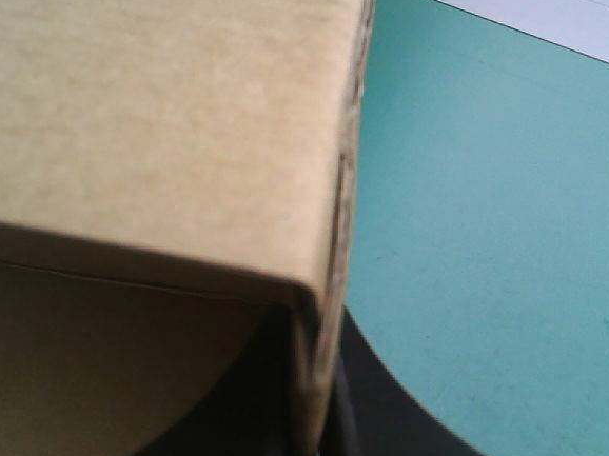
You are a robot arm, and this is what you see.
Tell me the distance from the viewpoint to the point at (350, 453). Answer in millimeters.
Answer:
about 66 mm
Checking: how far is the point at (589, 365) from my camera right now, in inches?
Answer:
about 10.0 in
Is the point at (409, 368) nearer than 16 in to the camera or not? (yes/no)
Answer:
yes
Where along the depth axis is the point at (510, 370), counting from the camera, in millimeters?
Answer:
about 250 mm
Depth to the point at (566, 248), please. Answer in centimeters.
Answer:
about 29.0 cm
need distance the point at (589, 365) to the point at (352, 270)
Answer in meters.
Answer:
about 0.120 m
